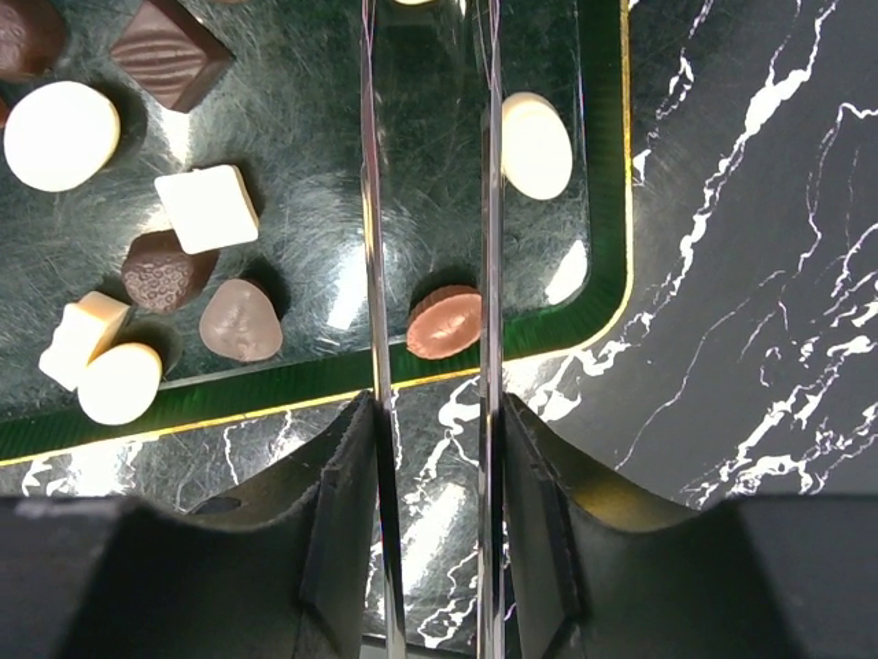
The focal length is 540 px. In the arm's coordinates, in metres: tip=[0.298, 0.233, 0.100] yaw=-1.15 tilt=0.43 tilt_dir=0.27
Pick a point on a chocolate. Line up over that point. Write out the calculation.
Chocolate: pixel (162, 278)
Where the gripper would land: (427, 309)
Offset right in the picture: about -0.099 m
Offset up in the picture: about 0.017 m
Picture right, in the arm's axes = (cos(yaw), sin(yaw)) = (cos(-1.15), sin(-1.15)) = (0.408, -0.913)
Picture up, in the arm's axes = (-sin(yaw), cos(yaw)) = (0.913, 0.408)
Move = offset right * picture right + offset up * picture up = -0.099 * (0.408, -0.913) + 0.017 * (0.913, 0.408) = (-0.025, 0.097) m
Goal = tip + move = (0.298, 0.233) + (-0.025, 0.097) = (0.273, 0.330) m
Length of the move = sqrt((-0.025)^2 + 0.097^2) = 0.100 m
Lined up before moving (within 0.02 m)? 0.100 >= 0.02, so no
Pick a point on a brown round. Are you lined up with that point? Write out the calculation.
Brown round: pixel (446, 319)
Where the gripper would land: (427, 309)
Offset right in the picture: about 0.007 m
Offset up in the picture: about -0.004 m
Picture right, in the arm's axes = (cos(yaw), sin(yaw)) = (cos(-1.15), sin(-1.15)) = (0.408, -0.913)
Picture up, in the arm's axes = (-sin(yaw), cos(yaw)) = (0.913, 0.408)
Move = offset right * picture right + offset up * picture up = 0.007 * (0.408, -0.913) + (-0.004) * (0.913, 0.408) = (-0.001, -0.008) m
Goal = tip + move = (0.298, 0.233) + (-0.001, -0.008) = (0.297, 0.225) m
Length of the move = sqrt((-0.001)^2 + (-0.008)^2) = 0.008 m
Lined up (within 0.02 m)? 0.008 < 0.02, so yes
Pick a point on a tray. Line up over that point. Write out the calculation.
Tray: pixel (281, 116)
Where the gripper would land: (427, 309)
Offset right in the picture: about -0.050 m
Offset up in the picture: about 0.071 m
Picture right, in the arm's axes = (cos(yaw), sin(yaw)) = (cos(-1.15), sin(-1.15)) = (0.408, -0.913)
Picture up, in the arm's axes = (-sin(yaw), cos(yaw)) = (0.913, 0.408)
Move = offset right * picture right + offset up * picture up = -0.050 * (0.408, -0.913) + 0.071 * (0.913, 0.408) = (0.044, 0.075) m
Goal = tip + move = (0.298, 0.233) + (0.044, 0.075) = (0.342, 0.308) m
Length of the move = sqrt(0.044^2 + 0.075^2) = 0.087 m
Lined up before moving (within 0.02 m)? 0.087 >= 0.02, so no
